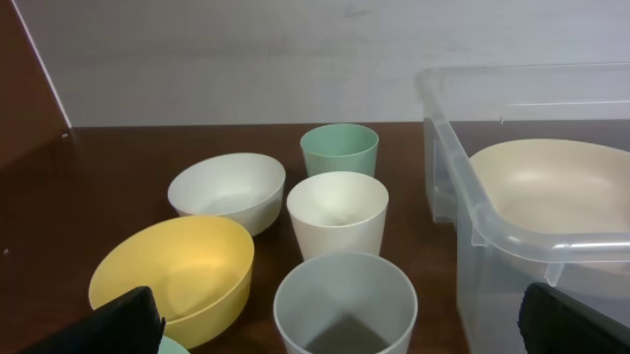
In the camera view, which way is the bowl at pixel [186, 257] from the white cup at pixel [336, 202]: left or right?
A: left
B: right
A
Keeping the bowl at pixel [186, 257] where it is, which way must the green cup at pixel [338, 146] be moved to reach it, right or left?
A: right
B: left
B
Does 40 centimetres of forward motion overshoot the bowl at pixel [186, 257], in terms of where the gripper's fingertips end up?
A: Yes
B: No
A
